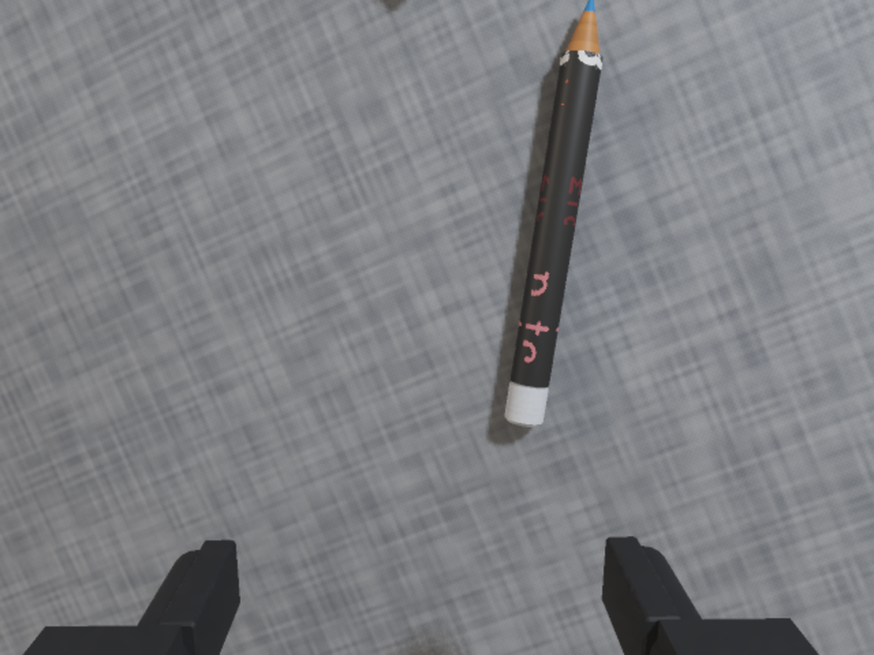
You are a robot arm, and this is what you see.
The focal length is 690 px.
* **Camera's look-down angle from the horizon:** 80 degrees
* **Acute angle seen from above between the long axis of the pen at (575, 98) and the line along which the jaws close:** 82 degrees
